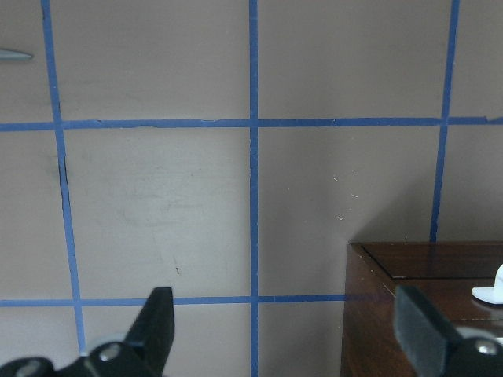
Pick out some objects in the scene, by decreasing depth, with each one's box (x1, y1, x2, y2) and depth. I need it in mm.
gray pointed metal object: [0, 49, 33, 60], 431 mm
dark brown wooden box: [341, 243, 503, 377], 391 mm

